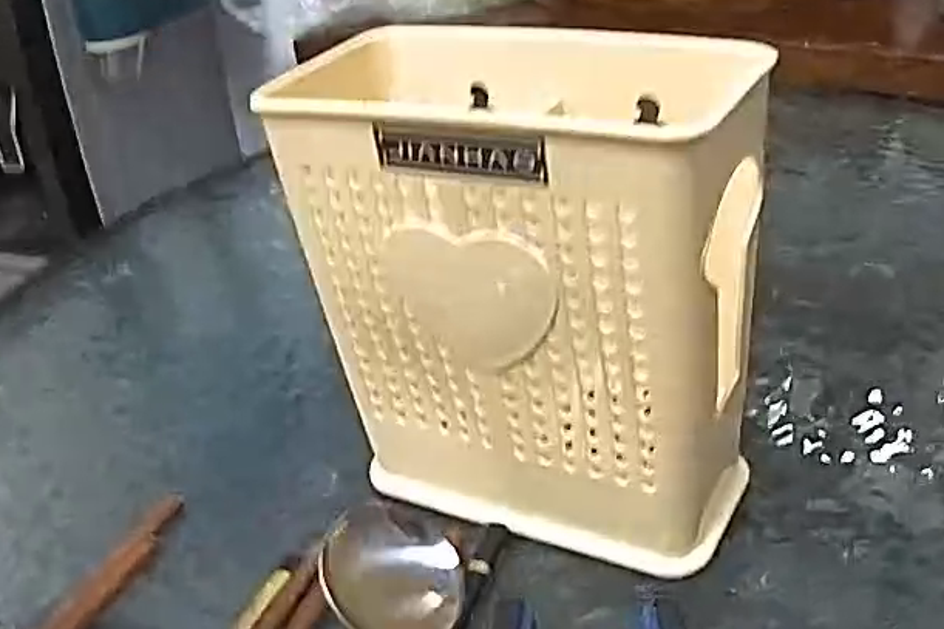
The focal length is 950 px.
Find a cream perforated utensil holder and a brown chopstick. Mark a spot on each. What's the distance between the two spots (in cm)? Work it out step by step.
Cream perforated utensil holder: pixel (526, 223), depth ≈ 24.3 cm
Brown chopstick: pixel (122, 566), depth ≈ 32.0 cm
Difference across the image ≈ 19.1 cm
Depth difference = 32.0 - 24.3 = 7.7 cm
Distance = √(difference across the image² + depth difference²) = √(19.1² + 7.7²) = 20.6 cm
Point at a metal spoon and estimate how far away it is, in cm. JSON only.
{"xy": [390, 572], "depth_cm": 31.5}
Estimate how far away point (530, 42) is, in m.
0.288
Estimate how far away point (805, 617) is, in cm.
28.9
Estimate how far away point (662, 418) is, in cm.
26.9
